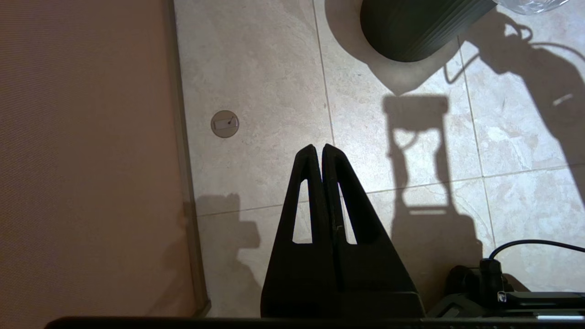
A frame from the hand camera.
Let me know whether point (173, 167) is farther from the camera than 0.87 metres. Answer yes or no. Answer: no
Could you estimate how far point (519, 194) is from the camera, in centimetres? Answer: Along the camera's viewing axis, point (519, 194) is 62.6 centimetres out.
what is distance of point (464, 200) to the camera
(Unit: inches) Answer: The camera is separated from point (464, 200) by 24.6 inches.
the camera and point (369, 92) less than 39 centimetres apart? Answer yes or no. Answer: no
